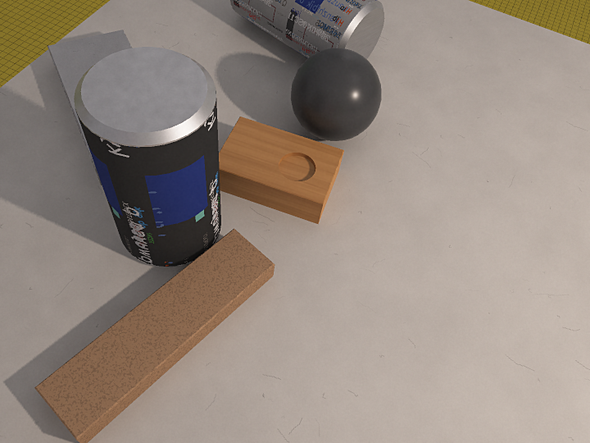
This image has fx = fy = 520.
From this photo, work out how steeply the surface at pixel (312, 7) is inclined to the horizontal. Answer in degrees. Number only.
45
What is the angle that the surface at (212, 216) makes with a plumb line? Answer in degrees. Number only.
0
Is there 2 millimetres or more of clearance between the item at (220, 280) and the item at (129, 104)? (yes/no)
Yes.
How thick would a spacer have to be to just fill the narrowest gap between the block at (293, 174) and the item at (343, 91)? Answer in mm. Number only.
8
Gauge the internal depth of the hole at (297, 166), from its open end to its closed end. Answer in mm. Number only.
4
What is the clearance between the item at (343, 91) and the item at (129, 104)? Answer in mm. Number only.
82
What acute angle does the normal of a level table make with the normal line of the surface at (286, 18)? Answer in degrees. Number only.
75
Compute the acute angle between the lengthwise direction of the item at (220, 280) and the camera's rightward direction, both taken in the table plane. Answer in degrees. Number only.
47
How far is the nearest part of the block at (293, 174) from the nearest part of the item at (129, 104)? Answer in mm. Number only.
8
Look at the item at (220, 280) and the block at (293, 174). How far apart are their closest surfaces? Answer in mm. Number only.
35
